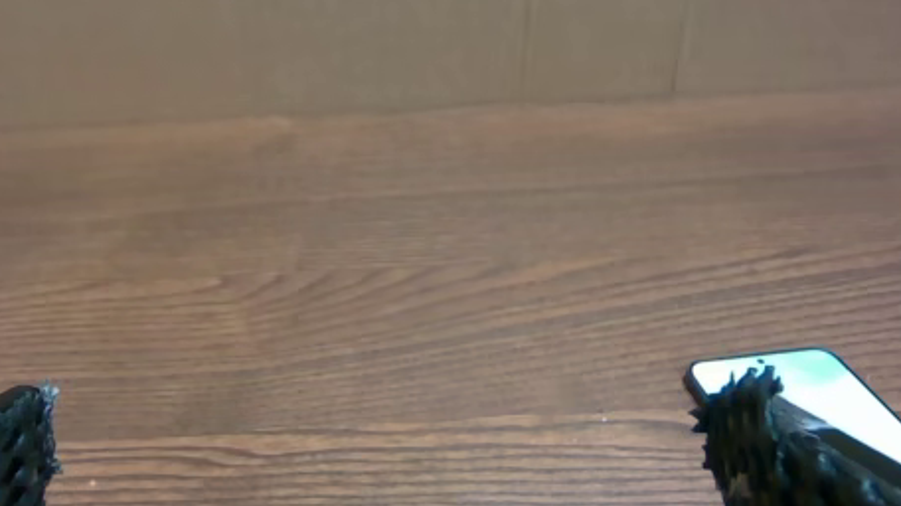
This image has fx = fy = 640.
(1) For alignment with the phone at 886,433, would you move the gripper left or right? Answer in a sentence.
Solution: Measured against the claw, the phone at 886,433 lies right.
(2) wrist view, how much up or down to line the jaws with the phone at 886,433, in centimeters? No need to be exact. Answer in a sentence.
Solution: In the gripper frame, the vertical correction needed to align with the phone at 886,433 is 14 centimeters down.
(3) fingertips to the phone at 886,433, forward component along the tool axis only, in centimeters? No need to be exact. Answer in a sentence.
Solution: Along where the gripper points, the separation between its tips and the phone at 886,433 is 13 centimeters.
